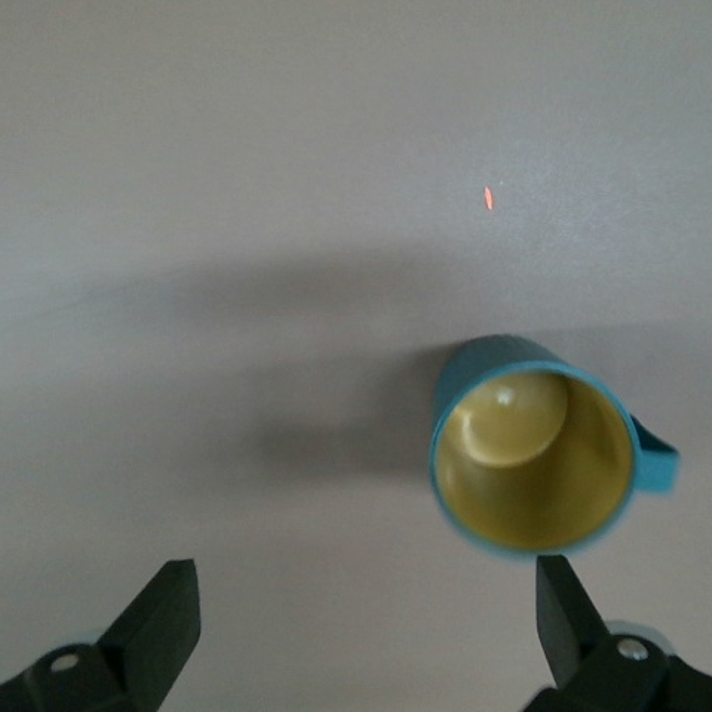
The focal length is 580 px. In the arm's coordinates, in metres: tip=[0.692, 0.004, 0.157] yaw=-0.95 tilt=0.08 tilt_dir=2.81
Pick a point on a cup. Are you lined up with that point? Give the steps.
Cup: at (539, 459)
Spot straight below the gripper: (401, 423)
Gap right in the image ≈ 0.074 m
Gap up in the image ≈ -0.019 m
Image right, in the arm's axes = (cos(yaw), sin(yaw)) = (cos(-0.95), sin(-0.95)) = (0.582, -0.813)
Image up, in the arm's axes = (-sin(yaw), cos(yaw)) = (0.813, 0.582)
Move = gap right * image right + gap up * image up = 0.074 * (0.582, -0.813) + (-0.019) * (0.813, 0.582) = (0.028, -0.071) m
Goal = tip + move = (0.692, 0.004) + (0.028, -0.071) = (0.720, -0.067) m
Length of the move = sqrt(0.028^2 + (-0.071)^2) = 0.076 m
Lined up (within 0.02 m)? 0.076 >= 0.02, so no
